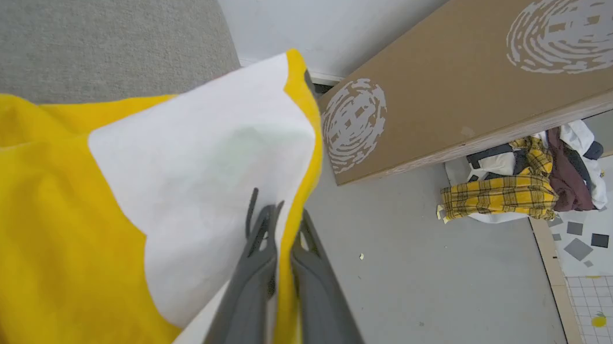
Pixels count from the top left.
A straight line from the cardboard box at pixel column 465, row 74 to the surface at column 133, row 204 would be 44.3 cm long.
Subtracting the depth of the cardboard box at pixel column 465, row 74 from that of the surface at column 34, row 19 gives -27.2 cm.
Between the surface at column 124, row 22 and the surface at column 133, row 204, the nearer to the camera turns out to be the surface at column 133, row 204.
